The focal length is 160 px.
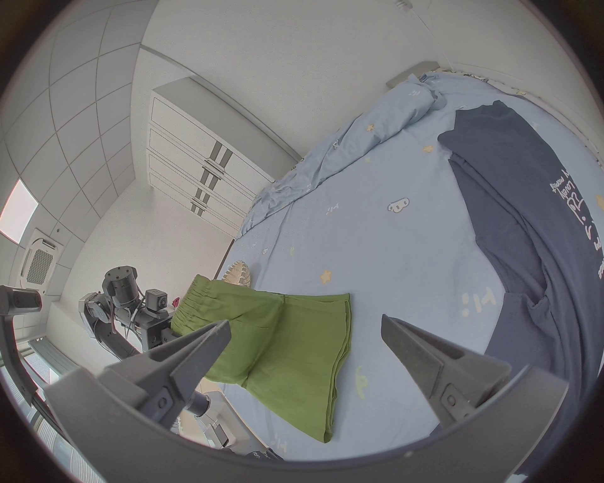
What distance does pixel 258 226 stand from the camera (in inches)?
44.51

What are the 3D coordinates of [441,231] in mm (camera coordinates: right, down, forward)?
(242, -19, 227)

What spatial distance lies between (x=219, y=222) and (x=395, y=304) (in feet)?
8.456

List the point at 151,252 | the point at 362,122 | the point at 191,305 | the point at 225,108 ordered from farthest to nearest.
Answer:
the point at 151,252 > the point at 225,108 > the point at 362,122 > the point at 191,305

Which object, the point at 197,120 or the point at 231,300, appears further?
the point at 197,120

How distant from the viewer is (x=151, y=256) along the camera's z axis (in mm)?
2479

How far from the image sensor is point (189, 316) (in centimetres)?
21.5

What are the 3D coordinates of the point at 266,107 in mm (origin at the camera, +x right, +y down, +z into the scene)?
(-340, -1337, 1312)

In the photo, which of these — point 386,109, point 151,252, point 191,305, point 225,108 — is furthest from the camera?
point 151,252

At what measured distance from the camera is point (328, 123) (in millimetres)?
1349

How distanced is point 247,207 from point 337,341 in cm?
188.4

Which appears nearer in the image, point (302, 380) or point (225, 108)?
point (302, 380)

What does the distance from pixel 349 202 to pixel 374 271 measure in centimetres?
25.4

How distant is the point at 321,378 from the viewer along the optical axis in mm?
227

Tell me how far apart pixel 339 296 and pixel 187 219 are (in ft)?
11.997

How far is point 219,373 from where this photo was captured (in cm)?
23.2

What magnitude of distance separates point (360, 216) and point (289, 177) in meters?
0.780

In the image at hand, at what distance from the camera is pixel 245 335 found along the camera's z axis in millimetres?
256

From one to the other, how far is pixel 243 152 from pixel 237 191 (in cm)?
50.4

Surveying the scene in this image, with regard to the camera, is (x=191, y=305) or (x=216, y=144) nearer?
(x=191, y=305)

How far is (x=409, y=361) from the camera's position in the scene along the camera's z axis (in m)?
0.056

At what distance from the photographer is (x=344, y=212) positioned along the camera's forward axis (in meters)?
0.467

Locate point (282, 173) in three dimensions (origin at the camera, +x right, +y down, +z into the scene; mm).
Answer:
(-192, -686, 1552)
